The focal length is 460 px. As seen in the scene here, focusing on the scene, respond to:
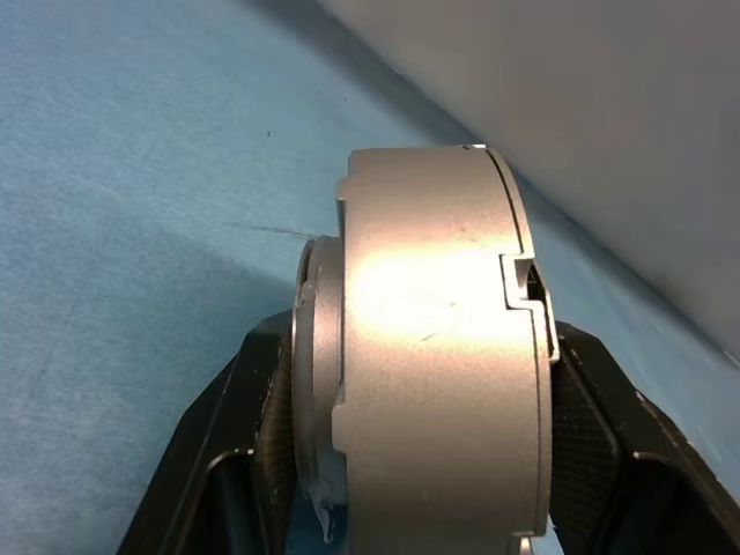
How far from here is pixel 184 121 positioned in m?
0.179

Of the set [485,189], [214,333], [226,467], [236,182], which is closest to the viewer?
[226,467]

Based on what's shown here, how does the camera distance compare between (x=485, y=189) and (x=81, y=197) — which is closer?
(x=485, y=189)

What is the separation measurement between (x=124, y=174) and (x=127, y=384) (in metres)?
0.073

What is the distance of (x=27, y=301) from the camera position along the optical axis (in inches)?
3.94

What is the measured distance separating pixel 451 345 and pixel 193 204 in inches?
4.61

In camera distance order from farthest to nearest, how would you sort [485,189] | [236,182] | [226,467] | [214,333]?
[236,182]
[214,333]
[485,189]
[226,467]

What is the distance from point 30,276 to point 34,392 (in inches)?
1.14

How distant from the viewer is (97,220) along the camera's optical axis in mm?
125

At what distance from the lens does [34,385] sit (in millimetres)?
91

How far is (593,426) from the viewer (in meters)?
0.066

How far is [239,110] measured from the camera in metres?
0.213

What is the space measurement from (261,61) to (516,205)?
0.730 feet

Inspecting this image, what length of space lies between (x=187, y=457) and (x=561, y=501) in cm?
5.9

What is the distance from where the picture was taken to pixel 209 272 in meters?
0.139

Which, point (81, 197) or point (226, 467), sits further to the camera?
point (81, 197)

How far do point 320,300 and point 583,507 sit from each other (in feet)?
0.172

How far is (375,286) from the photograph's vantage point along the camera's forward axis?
72 millimetres

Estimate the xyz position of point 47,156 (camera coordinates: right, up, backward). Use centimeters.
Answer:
(-9.0, 3.5, -12.8)

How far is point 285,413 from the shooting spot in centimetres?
7.6

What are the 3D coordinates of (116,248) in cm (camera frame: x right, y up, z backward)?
(-6.8, 0.8, -12.3)

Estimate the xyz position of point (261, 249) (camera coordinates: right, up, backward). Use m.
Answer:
(-0.037, 0.011, -0.162)

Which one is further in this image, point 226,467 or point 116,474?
point 116,474
